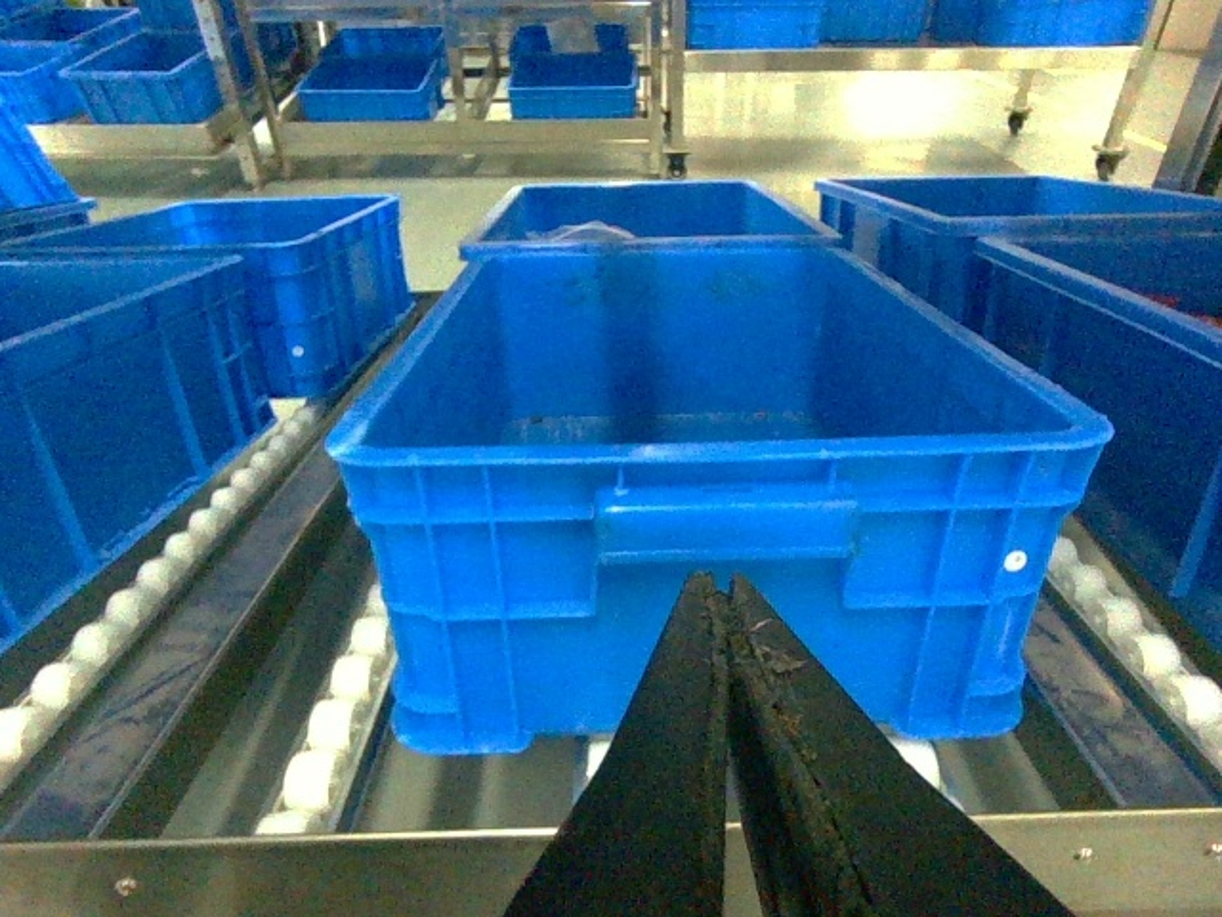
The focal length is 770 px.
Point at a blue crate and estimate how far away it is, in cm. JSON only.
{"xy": [600, 425], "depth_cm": 73.5}
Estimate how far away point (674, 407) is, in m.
0.736
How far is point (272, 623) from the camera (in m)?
0.495
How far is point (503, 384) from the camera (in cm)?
71.3
